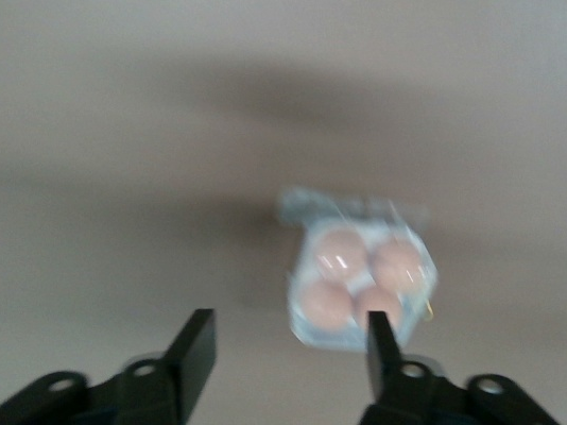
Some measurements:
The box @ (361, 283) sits 335 millimetres from the camera.
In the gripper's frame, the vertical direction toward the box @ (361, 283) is down.
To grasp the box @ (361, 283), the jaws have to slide right.
